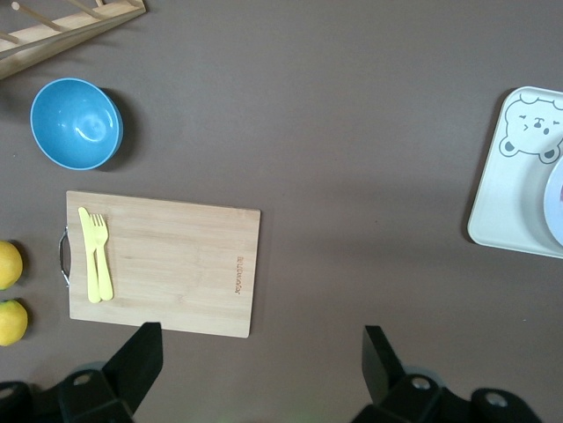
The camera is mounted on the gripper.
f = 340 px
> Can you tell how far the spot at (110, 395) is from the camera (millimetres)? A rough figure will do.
Roughly 94 mm.
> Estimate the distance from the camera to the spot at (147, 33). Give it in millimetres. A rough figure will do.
Roughly 533 mm.
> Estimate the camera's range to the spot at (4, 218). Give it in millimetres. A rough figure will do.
Roughly 593 mm.
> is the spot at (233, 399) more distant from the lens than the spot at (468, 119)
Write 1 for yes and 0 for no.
1
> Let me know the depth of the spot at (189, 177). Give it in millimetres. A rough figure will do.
Roughly 577 mm.
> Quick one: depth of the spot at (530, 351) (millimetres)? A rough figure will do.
Roughly 637 mm.
